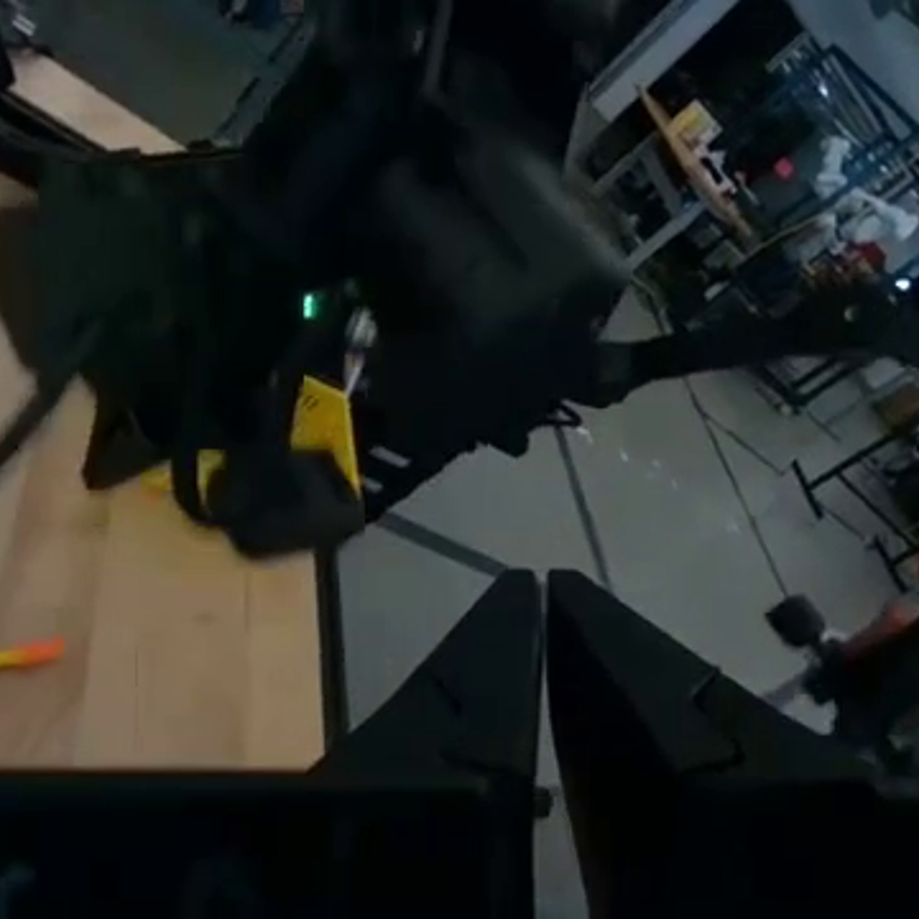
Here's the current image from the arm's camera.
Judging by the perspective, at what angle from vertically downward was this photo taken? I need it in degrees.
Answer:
62°
